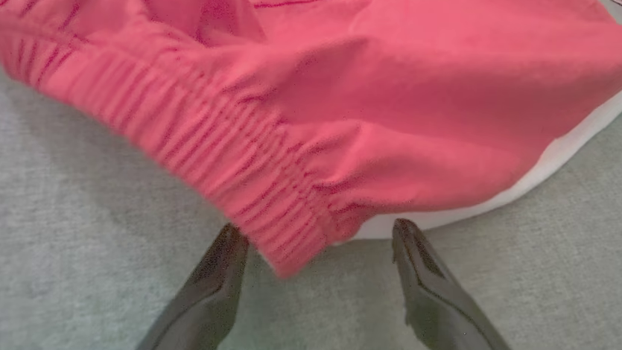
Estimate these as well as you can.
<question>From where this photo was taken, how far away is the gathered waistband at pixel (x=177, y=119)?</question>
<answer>Roughly 8.1 cm from the viewpoint.</answer>
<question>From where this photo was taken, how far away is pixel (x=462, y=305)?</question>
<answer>Roughly 7.3 cm from the viewpoint.</answer>
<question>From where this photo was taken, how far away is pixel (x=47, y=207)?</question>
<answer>Roughly 10.5 cm from the viewpoint.</answer>
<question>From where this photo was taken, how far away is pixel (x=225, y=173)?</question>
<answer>Roughly 8.1 cm from the viewpoint.</answer>
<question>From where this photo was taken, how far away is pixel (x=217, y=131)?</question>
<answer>Roughly 8.1 cm from the viewpoint.</answer>
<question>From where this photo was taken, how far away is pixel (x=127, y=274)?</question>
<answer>Roughly 9.8 cm from the viewpoint.</answer>
